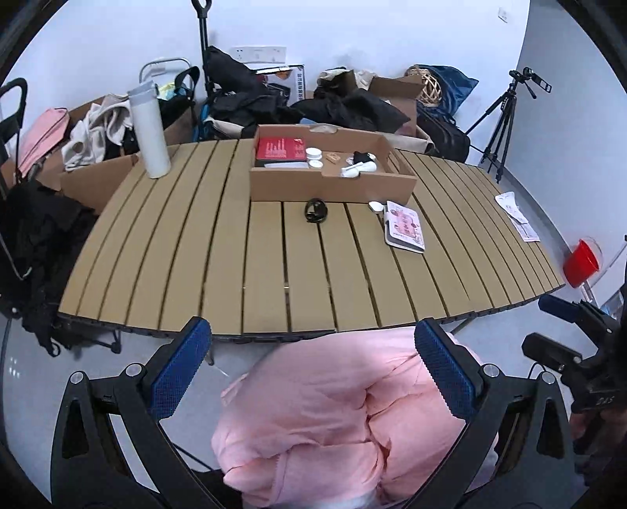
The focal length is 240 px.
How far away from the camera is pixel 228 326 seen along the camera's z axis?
271mm

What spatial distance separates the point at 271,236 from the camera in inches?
14.54

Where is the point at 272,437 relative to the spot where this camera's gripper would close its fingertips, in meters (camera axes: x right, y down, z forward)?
(-0.032, 0.124, 0.025)

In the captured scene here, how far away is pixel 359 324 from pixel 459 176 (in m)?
0.591

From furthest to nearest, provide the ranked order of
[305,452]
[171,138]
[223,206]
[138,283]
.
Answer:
[171,138] → [223,206] → [138,283] → [305,452]

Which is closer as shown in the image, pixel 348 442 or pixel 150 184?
pixel 348 442

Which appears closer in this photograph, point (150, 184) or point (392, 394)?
point (392, 394)

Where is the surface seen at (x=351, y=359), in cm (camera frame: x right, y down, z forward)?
(4.1, 11.0, 22.1)

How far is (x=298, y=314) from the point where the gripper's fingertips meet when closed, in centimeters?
16.8

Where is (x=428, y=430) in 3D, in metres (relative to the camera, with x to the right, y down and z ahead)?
(0.110, 0.169, 0.158)

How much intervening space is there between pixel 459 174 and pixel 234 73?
2.745ft

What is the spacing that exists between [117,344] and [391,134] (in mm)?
1161

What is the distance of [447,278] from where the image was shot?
0.354 metres

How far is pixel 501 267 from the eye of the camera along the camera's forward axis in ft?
1.269

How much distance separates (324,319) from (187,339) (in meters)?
0.224

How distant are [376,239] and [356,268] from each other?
0.245 feet

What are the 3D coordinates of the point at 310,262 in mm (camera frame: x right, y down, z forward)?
(0, 19, 346)

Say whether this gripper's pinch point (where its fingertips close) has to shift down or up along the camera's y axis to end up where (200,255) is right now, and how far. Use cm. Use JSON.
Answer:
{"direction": "up", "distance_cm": 2.6}

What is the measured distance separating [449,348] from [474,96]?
148.3 cm

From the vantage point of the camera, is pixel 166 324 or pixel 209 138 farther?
pixel 209 138

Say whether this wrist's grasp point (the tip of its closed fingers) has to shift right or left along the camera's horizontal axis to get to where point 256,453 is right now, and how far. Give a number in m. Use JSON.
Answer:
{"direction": "left", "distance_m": 0.046}

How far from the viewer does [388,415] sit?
18.9cm

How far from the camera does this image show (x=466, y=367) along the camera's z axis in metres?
0.062

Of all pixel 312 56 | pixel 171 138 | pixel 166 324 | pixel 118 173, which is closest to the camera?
pixel 166 324

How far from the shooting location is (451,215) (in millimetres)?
468

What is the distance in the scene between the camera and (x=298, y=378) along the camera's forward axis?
210mm

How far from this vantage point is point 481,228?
1.498 ft
